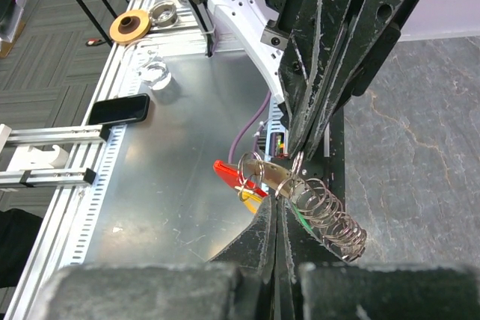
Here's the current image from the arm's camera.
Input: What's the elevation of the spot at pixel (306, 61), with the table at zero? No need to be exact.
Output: 0.42 m
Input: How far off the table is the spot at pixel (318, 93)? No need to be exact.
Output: 0.43 m
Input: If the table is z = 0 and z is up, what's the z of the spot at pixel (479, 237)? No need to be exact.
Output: 0.00 m
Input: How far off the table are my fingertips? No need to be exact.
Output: 0.42 m
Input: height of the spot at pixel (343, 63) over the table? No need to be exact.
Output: 0.44 m
